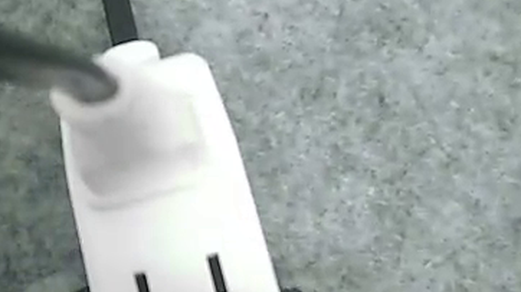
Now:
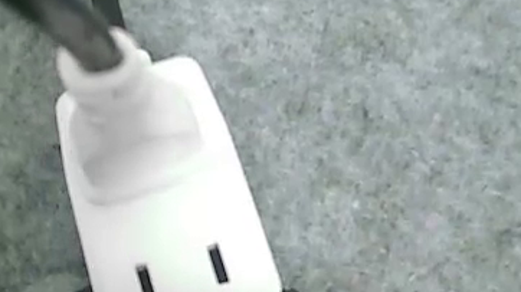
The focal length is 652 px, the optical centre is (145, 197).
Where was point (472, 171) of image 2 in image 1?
[489, 158]
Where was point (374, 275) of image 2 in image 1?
[390, 262]
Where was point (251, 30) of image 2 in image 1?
[265, 14]
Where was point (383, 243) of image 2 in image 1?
[398, 230]
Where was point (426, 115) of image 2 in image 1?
[443, 102]
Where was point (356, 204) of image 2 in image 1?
[371, 191]
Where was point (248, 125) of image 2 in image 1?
[262, 110]
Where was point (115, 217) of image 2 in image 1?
moved
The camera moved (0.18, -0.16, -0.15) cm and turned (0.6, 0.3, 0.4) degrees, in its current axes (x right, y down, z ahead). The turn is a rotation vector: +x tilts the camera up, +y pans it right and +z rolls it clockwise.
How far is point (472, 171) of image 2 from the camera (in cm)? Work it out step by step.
In image 1: (489, 158)
Lens distortion: small
Corrected for the turn = (489, 158) rotated by (-0.6, -0.3, -0.4) degrees = (484, 163)
Shift in x = 484 - 472 = 12 px
Pixels from centre = 484 - 145 = 339 px
Depth = (focal length * move right - pixels from centre * move ahead) / shift = (652 * 0.18 - 339 * (-0.15)) / 12 = (117.36 - (-50.85)) / 12 = 168.21 / 12 = 14.0 cm
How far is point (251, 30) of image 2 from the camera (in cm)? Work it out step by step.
In image 1: (265, 14)
Lens distortion: small
Corrected for the turn = (265, 14) rotated by (-0.6, -0.3, -0.4) degrees = (260, 21)
Shift in x = 260 - 251 = 9 px, too small to triangulate
Estimated depth ~ 14.8 cm
